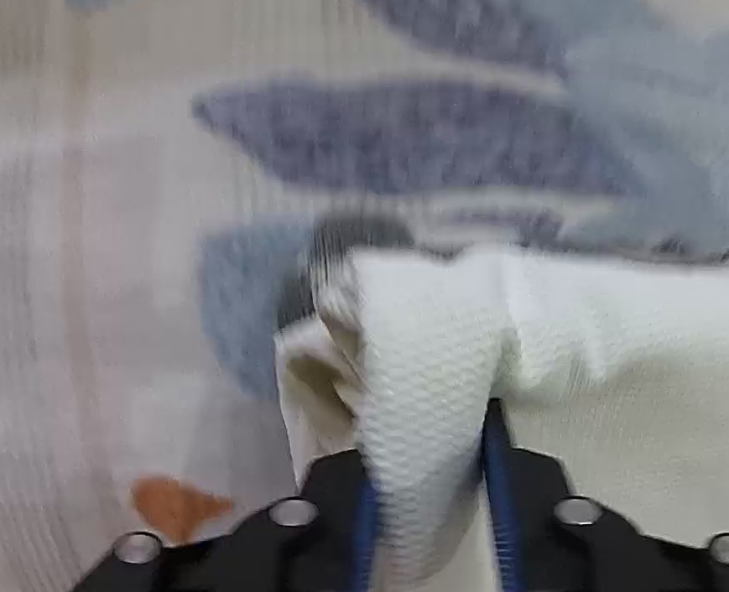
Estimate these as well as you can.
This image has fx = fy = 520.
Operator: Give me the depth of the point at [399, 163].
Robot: 27.1 cm
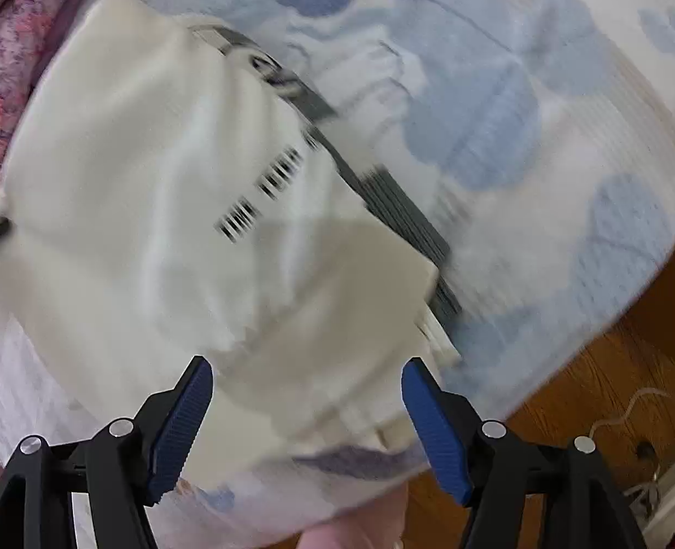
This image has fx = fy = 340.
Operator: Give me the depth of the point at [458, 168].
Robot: 25.8 cm
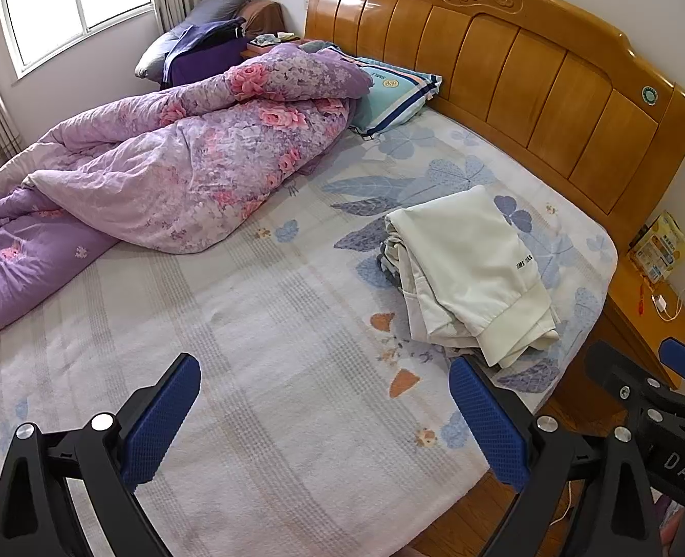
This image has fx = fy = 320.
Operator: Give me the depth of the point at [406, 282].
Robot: 56.7 cm
